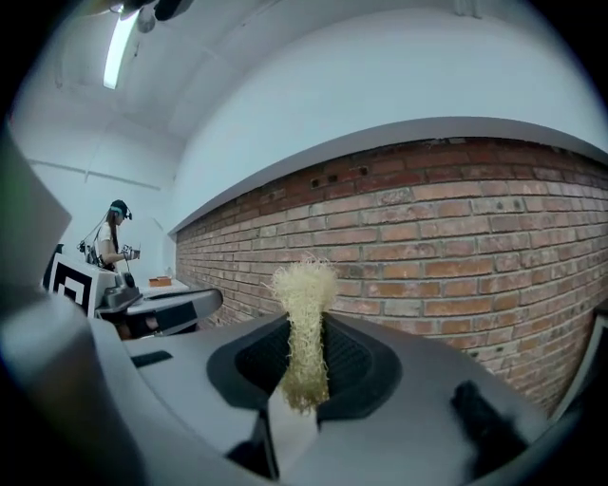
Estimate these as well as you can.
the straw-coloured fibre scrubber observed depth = 9.8 centimeters
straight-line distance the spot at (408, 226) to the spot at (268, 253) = 58.4 centimeters
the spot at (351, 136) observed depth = 37.3 centimeters
